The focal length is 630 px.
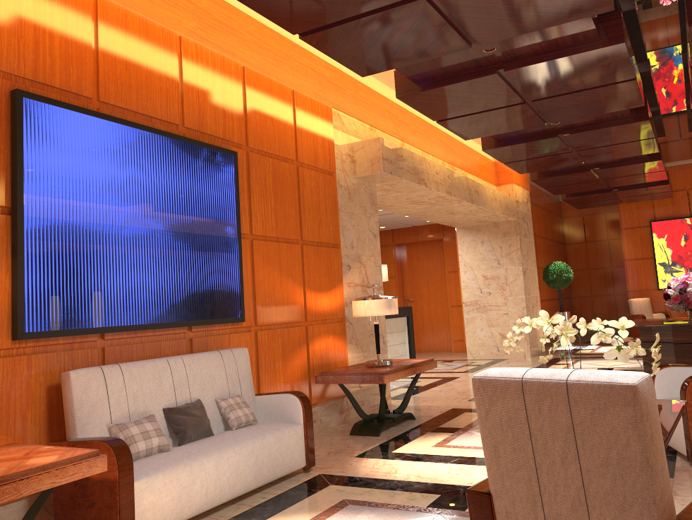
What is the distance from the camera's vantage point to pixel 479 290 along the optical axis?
42.5 ft

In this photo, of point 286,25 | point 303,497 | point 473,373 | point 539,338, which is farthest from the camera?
point 539,338

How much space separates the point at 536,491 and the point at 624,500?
0.27 m

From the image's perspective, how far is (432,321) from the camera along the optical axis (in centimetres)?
1523

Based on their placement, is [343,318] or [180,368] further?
[343,318]

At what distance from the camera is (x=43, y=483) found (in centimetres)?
270

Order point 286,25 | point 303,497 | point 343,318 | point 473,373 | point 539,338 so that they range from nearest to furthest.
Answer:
1. point 303,497
2. point 286,25
3. point 343,318
4. point 473,373
5. point 539,338

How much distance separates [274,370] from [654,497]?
4253 mm

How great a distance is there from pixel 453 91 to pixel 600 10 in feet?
5.96

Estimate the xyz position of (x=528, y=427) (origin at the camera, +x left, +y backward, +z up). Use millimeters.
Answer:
(-545, -1881, -497)

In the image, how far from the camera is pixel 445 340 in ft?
49.4

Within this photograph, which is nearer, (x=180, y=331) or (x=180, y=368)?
(x=180, y=368)

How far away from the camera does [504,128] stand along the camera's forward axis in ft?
25.4

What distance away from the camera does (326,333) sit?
21.1 ft

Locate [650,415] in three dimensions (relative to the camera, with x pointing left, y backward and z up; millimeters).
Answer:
(-798, -1647, -407)

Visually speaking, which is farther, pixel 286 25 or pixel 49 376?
pixel 286 25

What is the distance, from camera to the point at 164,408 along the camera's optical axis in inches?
160

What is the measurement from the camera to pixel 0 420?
11.3 feet

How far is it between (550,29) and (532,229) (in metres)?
8.97

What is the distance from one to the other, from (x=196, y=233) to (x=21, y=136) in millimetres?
1505

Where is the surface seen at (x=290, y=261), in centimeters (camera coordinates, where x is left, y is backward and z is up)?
(53, -600, -1)

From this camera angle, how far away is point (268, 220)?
5.75 metres

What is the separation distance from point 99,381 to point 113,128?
1.69 metres
